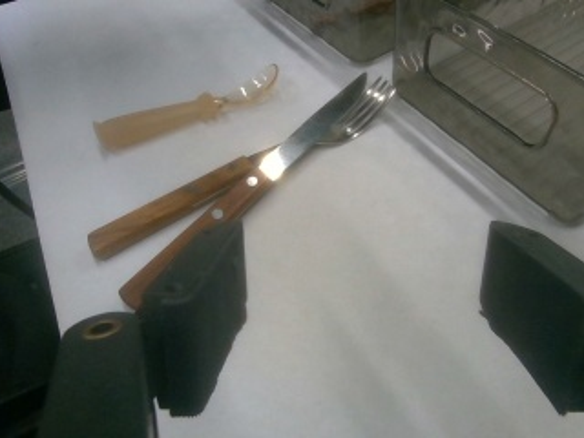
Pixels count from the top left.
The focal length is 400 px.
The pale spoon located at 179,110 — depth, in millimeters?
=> 277 millimeters
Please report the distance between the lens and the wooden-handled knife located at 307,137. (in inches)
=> 9.6 inches
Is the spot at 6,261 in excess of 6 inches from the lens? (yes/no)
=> yes
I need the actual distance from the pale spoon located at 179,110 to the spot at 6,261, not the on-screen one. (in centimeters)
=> 24.6 centimeters
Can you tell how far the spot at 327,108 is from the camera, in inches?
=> 10.0 inches
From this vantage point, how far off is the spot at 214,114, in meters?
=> 0.280 meters
